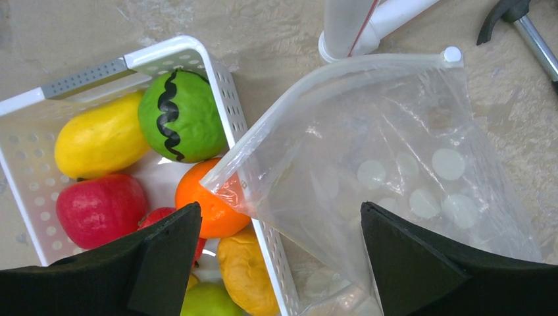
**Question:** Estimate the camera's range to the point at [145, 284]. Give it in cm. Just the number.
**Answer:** 9.0

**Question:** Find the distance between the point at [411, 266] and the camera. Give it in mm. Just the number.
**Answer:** 92

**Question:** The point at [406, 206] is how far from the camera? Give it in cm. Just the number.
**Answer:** 28.9

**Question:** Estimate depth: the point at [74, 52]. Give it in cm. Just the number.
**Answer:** 31.0

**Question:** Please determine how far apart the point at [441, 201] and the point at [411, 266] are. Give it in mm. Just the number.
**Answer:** 223

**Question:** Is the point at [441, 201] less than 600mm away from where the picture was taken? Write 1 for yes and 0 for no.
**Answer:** 1

